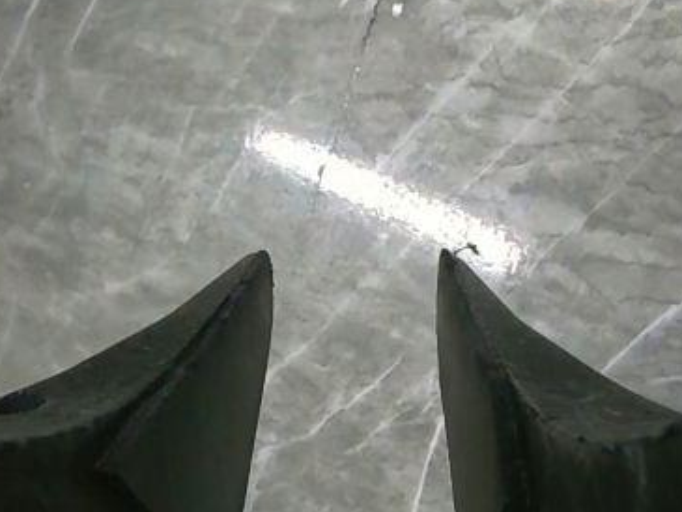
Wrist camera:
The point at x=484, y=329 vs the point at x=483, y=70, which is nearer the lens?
The point at x=484, y=329
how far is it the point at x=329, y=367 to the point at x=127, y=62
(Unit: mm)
158 mm
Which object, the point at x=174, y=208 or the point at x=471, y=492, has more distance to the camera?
The point at x=174, y=208
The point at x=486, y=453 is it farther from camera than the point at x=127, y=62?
No
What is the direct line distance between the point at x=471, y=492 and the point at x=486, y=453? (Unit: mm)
17 mm
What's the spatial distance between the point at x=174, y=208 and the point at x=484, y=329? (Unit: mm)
241 mm
